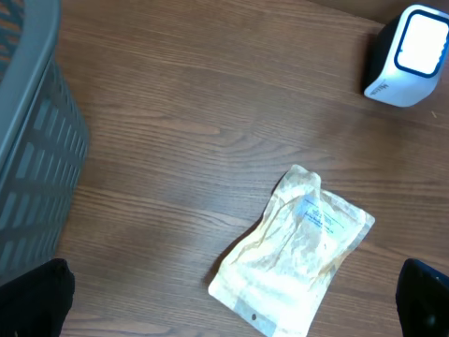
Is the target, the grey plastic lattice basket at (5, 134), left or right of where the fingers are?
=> Left, no doubt.
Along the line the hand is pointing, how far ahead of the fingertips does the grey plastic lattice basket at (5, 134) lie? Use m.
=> 0.081 meters ahead.
